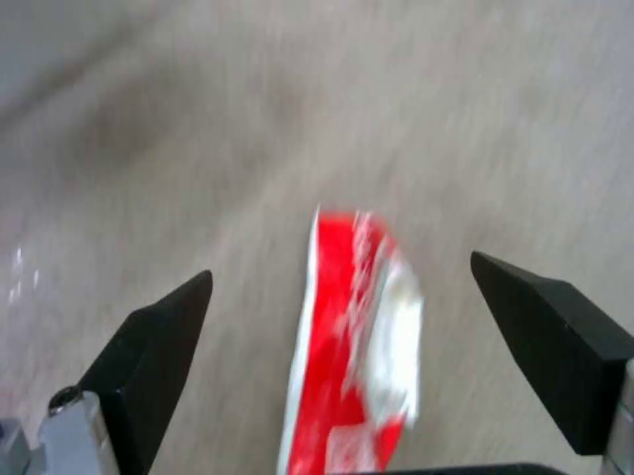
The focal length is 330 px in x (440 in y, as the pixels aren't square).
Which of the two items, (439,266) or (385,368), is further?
(439,266)

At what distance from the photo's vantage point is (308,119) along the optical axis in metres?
0.35

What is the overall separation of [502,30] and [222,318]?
1.390 feet

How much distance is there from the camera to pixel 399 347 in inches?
9.06

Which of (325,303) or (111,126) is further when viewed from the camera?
(111,126)

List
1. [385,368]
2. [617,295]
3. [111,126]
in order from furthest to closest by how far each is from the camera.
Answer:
1. [111,126]
2. [617,295]
3. [385,368]

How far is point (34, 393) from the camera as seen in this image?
9.36 inches

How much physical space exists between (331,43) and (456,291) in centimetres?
27.0

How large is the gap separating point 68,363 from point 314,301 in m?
0.19

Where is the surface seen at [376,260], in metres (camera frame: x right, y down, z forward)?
(0.045, 0.015, 0.250)

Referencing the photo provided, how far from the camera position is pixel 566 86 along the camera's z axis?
0.37 metres

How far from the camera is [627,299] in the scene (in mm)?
263

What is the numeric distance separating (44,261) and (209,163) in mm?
156

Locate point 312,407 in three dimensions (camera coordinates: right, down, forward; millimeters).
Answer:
(-3, 87, 218)

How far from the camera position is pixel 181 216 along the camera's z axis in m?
0.30

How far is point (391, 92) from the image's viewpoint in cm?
36.4

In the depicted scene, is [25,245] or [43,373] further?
[25,245]

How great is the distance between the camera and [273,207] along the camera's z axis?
30.3cm

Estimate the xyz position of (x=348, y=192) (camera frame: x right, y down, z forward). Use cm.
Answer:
(3.0, -3.0, 30.9)

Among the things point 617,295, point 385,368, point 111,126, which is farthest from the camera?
point 111,126

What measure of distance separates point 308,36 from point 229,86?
0.371 ft

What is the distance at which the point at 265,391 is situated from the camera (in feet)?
0.78

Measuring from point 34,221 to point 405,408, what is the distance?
1.132 ft
